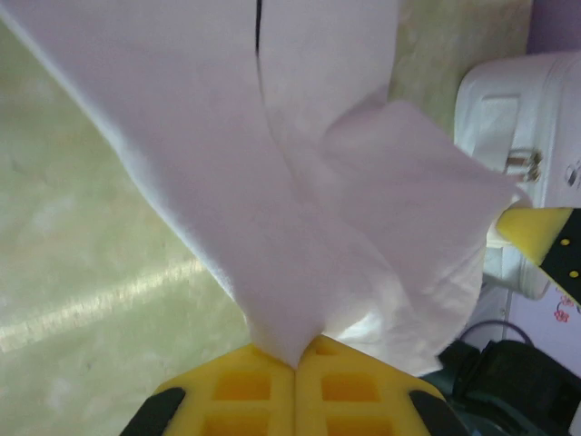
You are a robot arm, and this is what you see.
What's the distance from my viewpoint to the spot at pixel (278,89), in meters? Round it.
Estimated at 0.22 m.

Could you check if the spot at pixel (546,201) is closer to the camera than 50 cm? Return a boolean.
true

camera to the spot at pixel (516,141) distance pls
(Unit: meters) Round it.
I'd say 0.33 m.

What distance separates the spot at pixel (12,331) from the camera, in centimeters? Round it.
Maybe 16 cm.

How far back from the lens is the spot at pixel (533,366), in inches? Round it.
It's roughly 13 in from the lens.

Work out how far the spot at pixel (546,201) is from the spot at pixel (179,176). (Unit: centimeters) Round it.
It's about 33 cm.

